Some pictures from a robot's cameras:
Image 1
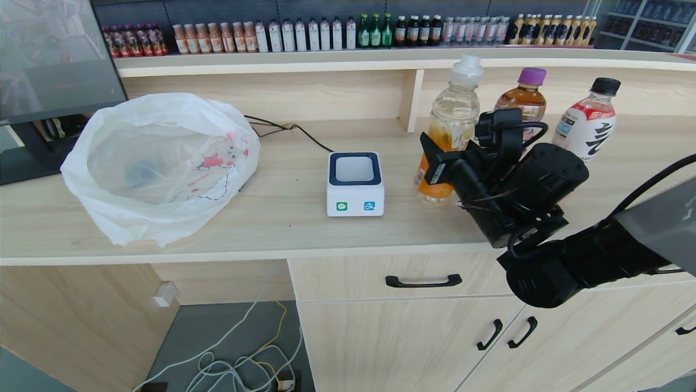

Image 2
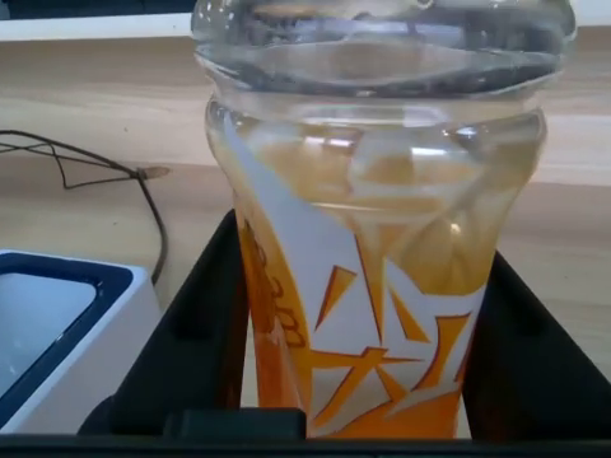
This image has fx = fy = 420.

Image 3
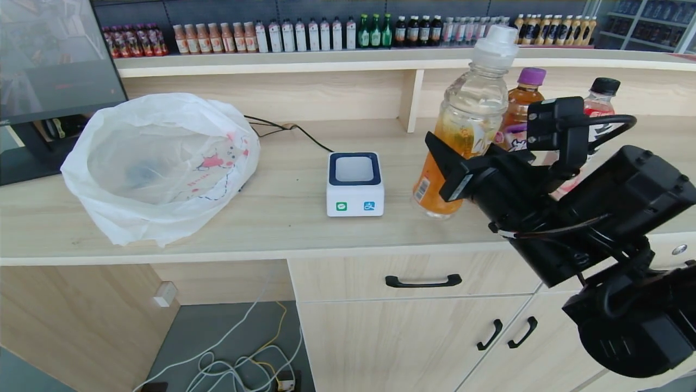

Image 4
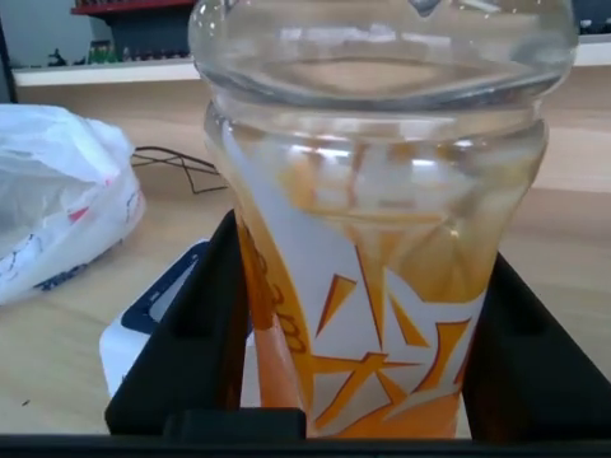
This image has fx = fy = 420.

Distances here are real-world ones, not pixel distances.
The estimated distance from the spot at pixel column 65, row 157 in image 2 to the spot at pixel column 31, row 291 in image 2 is 422mm.
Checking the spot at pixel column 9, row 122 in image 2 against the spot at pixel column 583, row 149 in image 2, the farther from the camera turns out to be the spot at pixel column 9, row 122 in image 2.
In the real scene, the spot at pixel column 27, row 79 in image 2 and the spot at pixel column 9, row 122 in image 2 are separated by 84mm, point to point.
